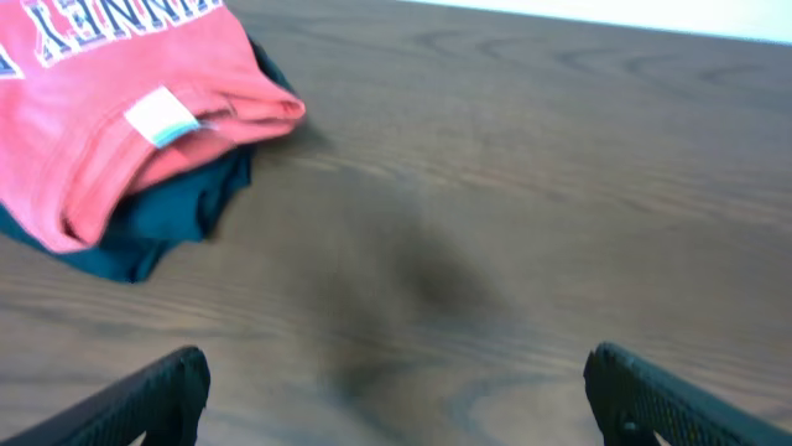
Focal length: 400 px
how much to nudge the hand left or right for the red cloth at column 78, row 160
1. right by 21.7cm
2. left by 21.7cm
2

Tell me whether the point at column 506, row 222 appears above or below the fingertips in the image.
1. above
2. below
1

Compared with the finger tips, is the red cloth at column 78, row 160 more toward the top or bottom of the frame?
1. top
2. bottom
1

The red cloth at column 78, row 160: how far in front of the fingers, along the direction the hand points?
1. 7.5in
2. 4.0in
1

